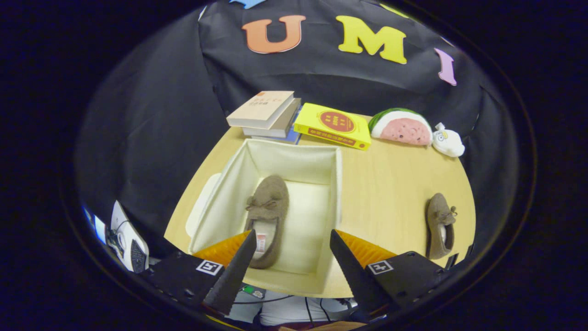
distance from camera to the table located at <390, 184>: 38.1 centimeters
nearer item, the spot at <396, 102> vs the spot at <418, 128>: The spot at <418, 128>
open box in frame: Yes
